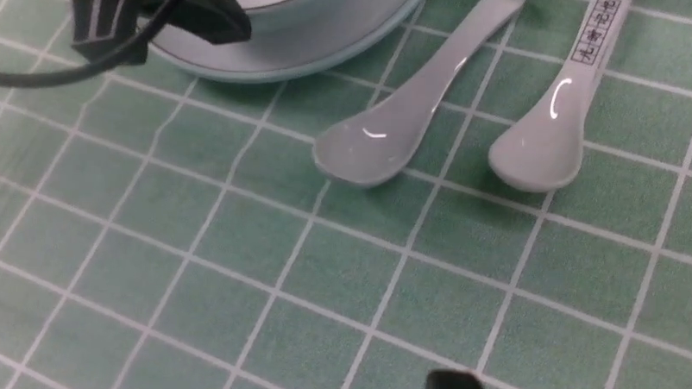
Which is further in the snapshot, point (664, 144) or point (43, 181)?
point (43, 181)

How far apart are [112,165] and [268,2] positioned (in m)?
0.12

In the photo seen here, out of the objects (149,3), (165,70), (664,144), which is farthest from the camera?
(165,70)

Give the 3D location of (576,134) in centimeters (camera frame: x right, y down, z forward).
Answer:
(10.3, -2.7, 35.8)

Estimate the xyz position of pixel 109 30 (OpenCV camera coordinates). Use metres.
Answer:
(-0.087, -0.060, 0.288)

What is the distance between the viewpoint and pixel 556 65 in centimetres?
38.6

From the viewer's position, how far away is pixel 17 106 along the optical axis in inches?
16.91

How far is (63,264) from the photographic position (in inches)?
14.93

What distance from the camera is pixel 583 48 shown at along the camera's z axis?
0.38 meters

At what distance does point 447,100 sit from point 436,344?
4.86 inches

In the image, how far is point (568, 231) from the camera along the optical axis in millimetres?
346

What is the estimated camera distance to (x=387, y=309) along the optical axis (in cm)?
34.3

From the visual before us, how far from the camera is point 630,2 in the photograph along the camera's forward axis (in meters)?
0.39

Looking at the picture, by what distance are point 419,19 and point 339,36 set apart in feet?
0.16

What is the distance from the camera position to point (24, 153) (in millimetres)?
414

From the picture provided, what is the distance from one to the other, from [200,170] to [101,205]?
5.3cm

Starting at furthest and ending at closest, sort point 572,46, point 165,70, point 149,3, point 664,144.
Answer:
1. point 165,70
2. point 572,46
3. point 664,144
4. point 149,3

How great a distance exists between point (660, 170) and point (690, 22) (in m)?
0.08

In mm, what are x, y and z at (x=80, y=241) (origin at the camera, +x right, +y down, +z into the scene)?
(-132, 24, 384)

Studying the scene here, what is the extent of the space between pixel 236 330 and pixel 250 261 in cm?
3.4

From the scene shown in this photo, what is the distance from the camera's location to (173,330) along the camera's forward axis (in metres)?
0.35

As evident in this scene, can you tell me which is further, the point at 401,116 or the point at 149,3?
the point at 401,116

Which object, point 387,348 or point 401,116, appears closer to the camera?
point 387,348
